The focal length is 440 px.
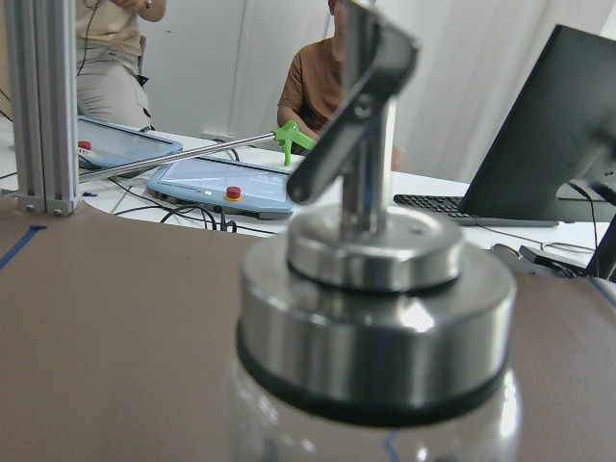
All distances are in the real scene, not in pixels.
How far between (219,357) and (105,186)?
60.1 cm

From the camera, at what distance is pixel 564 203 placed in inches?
31.95

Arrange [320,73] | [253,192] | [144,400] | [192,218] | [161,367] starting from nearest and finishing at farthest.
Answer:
[144,400]
[161,367]
[192,218]
[253,192]
[320,73]

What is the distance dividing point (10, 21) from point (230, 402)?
442mm

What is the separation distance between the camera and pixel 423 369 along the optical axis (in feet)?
0.587

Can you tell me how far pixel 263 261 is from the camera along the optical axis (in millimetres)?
217

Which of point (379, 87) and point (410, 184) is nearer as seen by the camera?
point (379, 87)

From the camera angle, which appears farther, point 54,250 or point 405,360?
point 54,250

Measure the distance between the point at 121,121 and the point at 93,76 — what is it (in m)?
0.221

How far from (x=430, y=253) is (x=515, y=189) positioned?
0.641m

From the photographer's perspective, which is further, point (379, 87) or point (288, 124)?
point (288, 124)

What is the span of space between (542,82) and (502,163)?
0.131 metres

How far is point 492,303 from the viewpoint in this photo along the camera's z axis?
0.667 ft

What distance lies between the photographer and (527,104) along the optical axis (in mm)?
654

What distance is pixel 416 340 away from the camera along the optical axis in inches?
6.90

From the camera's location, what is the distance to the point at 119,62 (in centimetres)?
144.3

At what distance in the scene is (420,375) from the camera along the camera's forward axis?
0.587ft

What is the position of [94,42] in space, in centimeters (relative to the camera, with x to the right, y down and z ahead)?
(-68.7, -59.8, 142.2)

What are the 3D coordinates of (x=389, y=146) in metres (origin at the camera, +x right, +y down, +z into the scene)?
(0.035, -0.036, 0.193)

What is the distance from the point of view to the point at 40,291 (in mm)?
449

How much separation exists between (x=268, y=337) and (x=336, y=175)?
0.076 metres

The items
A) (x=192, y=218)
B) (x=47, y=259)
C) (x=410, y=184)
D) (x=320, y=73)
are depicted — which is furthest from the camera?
(x=320, y=73)

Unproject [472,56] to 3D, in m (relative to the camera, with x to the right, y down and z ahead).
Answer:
(0.875, -0.931, 2.389)
